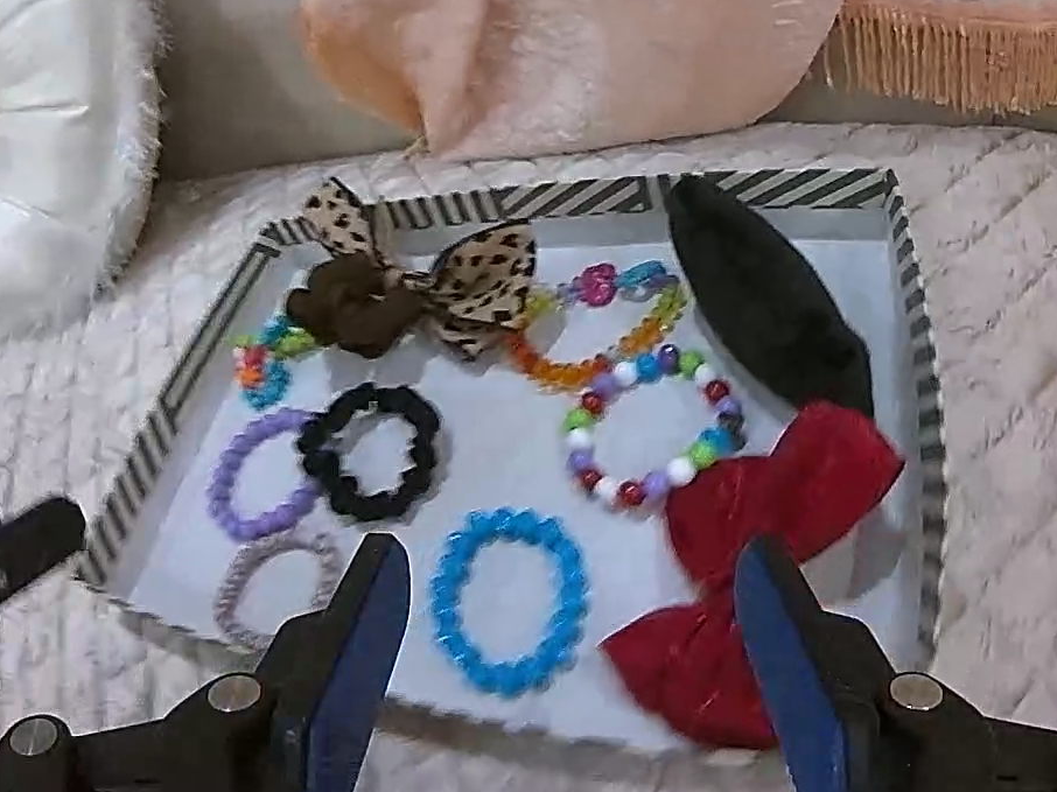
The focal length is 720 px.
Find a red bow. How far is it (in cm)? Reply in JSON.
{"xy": [681, 660], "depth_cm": 19.2}
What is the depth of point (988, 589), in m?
0.19
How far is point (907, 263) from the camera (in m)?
0.24
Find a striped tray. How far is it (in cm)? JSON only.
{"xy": [156, 549], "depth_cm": 29.8}
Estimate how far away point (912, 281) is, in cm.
23.4
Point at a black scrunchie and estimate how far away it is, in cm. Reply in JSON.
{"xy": [403, 402], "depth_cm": 29.4}
